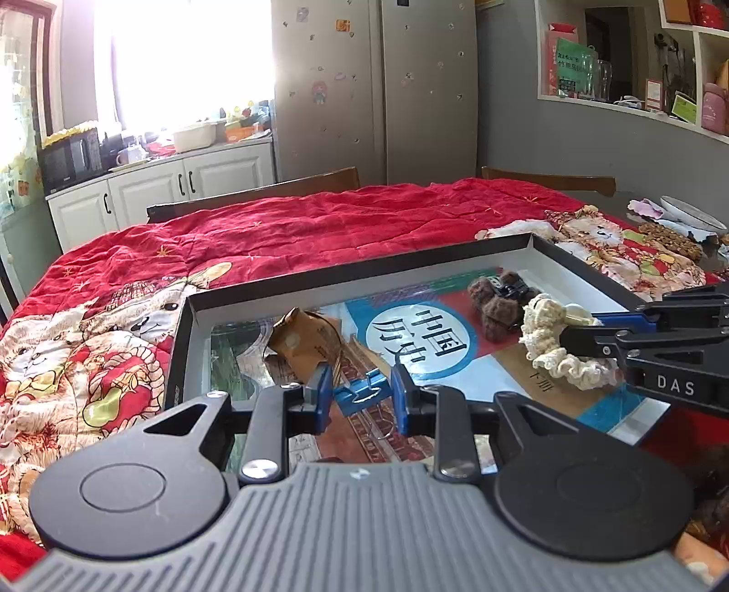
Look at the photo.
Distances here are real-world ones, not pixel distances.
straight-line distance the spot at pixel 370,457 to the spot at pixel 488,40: 173 centimeters
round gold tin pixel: can't see any round gold tin
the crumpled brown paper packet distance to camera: 18 centimeters
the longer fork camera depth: not in frame
